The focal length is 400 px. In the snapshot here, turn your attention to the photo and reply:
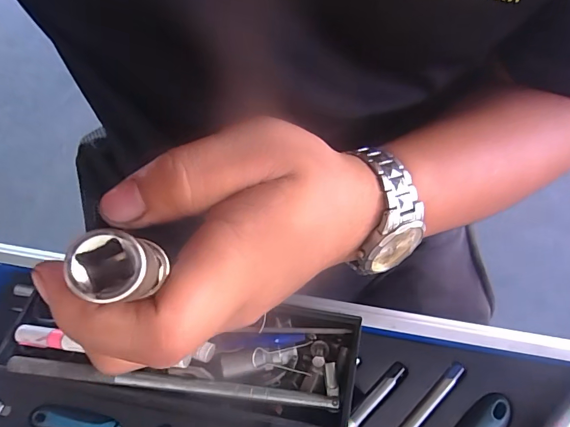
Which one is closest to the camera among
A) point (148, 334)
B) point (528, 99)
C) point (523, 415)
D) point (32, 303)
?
point (148, 334)

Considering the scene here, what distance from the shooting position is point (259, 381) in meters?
0.31

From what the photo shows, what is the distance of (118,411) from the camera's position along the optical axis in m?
0.36

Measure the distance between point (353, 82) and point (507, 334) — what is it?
0.24 m

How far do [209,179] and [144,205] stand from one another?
0.03 metres

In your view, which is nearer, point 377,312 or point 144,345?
point 144,345

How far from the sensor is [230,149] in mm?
141

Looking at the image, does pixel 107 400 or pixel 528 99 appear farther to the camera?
pixel 107 400

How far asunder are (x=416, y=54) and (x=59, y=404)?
15.96 inches

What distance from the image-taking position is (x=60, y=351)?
0.34m

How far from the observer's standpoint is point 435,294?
38.3cm

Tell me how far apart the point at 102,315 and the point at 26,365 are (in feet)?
0.86

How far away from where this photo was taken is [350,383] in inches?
11.77

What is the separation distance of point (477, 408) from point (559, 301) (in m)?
1.17

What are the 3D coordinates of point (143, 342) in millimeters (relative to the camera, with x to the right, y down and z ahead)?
(-39, 37, 113)

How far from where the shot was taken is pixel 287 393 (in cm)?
30.1

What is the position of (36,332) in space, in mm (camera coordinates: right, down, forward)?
(-194, 96, 330)

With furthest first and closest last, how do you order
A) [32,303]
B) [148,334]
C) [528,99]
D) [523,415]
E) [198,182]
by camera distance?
[32,303] → [523,415] → [528,99] → [198,182] → [148,334]

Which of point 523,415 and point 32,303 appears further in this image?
point 32,303

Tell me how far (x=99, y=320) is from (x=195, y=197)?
0.156 ft

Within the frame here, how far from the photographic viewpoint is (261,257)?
0.449 ft

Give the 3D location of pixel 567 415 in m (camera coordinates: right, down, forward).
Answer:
(0.238, 0.170, 0.294)

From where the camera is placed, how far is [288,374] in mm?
320
